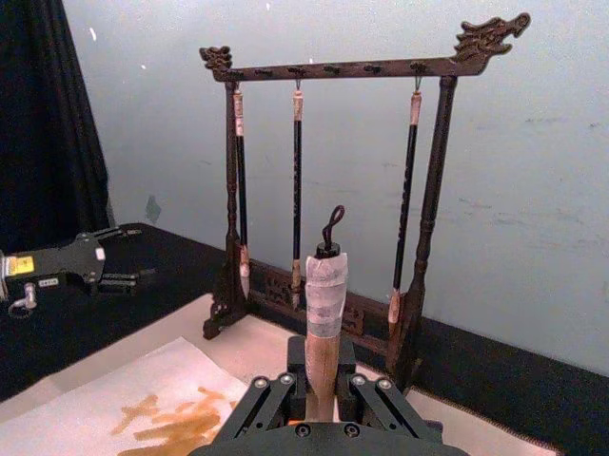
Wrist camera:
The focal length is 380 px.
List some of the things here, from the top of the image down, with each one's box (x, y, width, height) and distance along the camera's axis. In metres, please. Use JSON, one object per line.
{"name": "black curtain", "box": [0, 0, 108, 253], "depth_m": 0.942}
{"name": "dark wooden brush rack", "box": [200, 13, 330, 376], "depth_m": 0.449}
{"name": "white paper", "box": [0, 338, 246, 118], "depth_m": 0.406}

